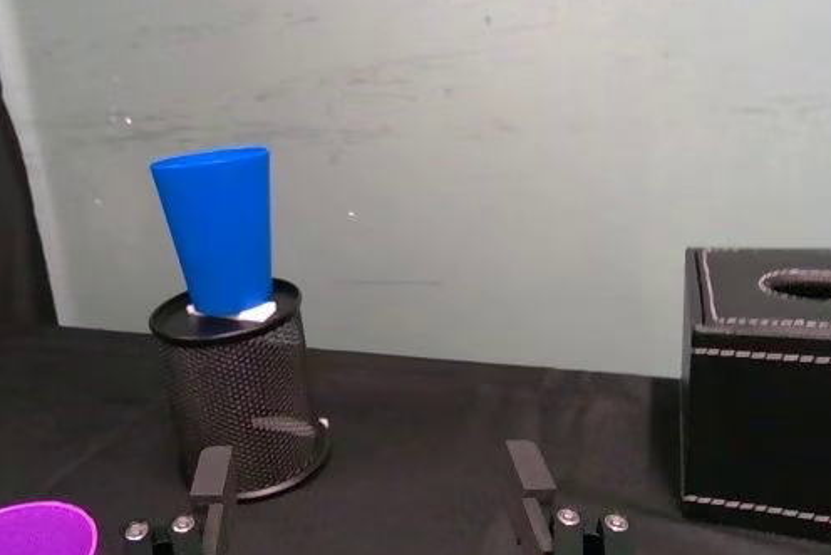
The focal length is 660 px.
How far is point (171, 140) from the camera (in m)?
0.899
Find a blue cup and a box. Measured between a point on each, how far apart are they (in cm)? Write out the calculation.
Blue cup: at (216, 228), depth ≈ 32.8 cm
Box: at (771, 383), depth ≈ 26.5 cm
Difference in the image plane ≈ 24.3 cm
Depth difference = 32.8 - 26.5 = 6.3 cm
Total distance = √(difference in the image plane² + depth difference²) = √(24.3² + 6.3²) = 25.1 cm
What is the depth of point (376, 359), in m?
0.503
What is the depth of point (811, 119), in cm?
60.0
